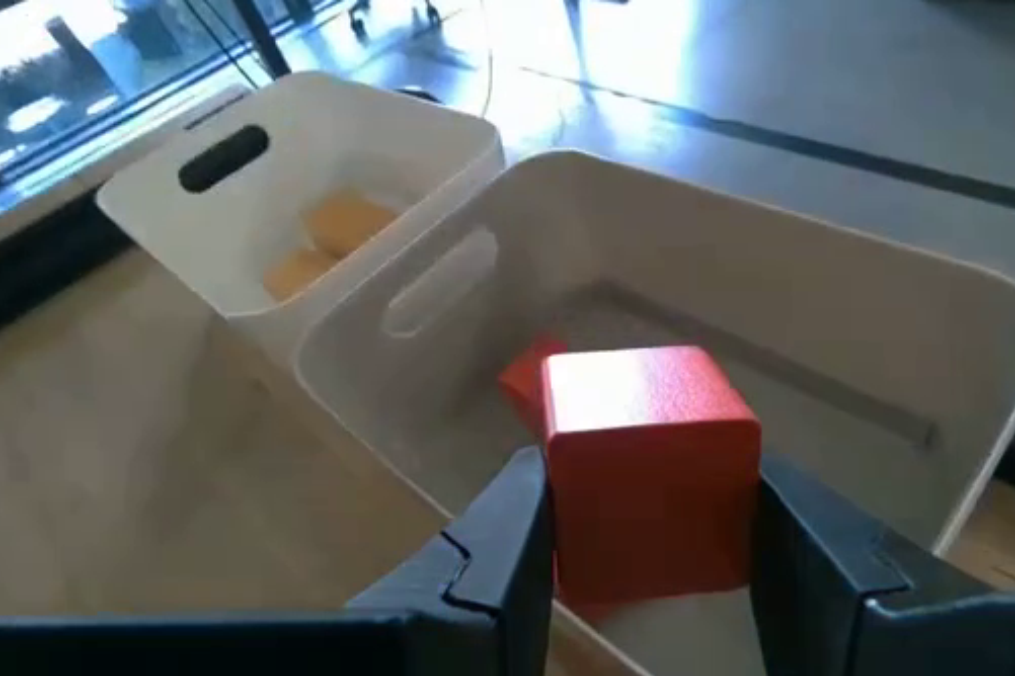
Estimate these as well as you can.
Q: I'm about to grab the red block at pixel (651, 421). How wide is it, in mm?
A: Around 29 mm, I'd say.
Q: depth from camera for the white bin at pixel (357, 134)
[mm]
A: The white bin at pixel (357, 134) sits about 409 mm away.
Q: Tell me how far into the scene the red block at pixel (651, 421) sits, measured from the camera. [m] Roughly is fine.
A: About 0.09 m.
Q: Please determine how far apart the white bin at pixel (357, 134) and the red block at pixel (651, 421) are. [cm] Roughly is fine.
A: That's roughly 38 cm.
